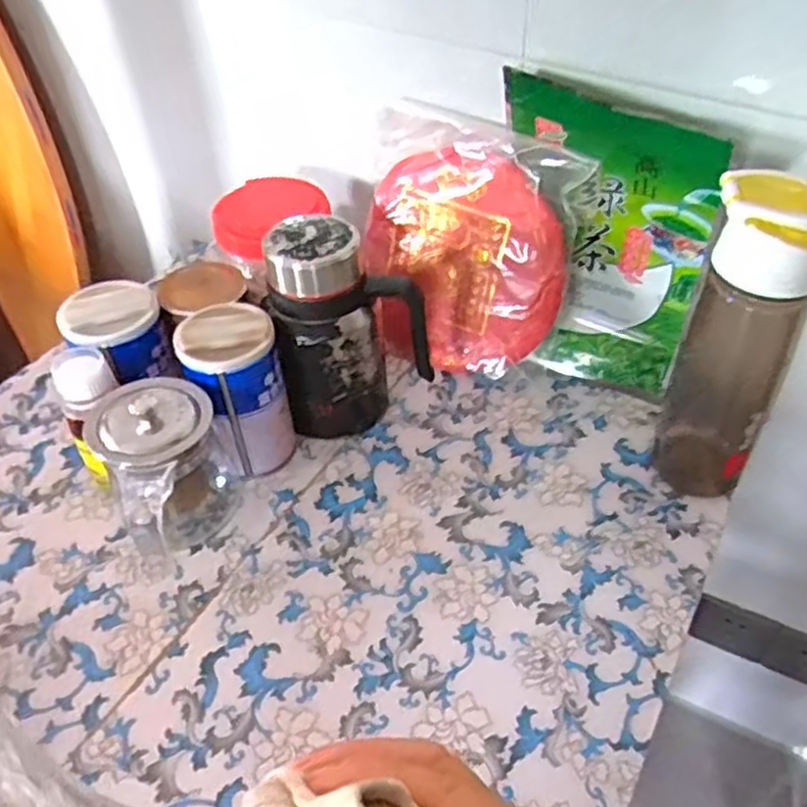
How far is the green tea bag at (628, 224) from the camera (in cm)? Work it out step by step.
Edge pixels: (619, 106), (541, 366)
Real size ≈ 21.7 cm
Apparent size = √((619 − 541)² + (366 − 106)²) = 271 px
Focal length ≈ 760 px
Depth = focal length × real size ÷ apparent size = 760 × 21.7 ÷ 271 = 60.9 cm
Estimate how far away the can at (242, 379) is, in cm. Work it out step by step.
Edge pixels: (212, 305), (267, 474)
Real size ≈ 13.1 cm
Apparent size = √((267 − 212)² + (474 − 305)²) = 178 px
Depth = focal length × real size ÷ apparent size = 760 × 13.1 ÷ 178 = 55.9 cm
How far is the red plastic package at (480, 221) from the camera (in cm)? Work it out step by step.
Edge pixels: (445, 107), (447, 373)
Real size ≈ 22.4 cm
Apparent size = √((447 − 445)² + (373 − 107)²) = 266 px
Depth = focal length × real size ÷ apparent size = 760 × 22.4 ÷ 266 = 64.0 cm
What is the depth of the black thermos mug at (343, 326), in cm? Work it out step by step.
Edge pixels: (331, 214), (331, 439)
Real size ≈ 17.3 cm
Apparent size = 439 − 214 = 225 px
Depth = focal length × real size ÷ apparent size = 760 × 17.3 ÷ 225 = 58.4 cm
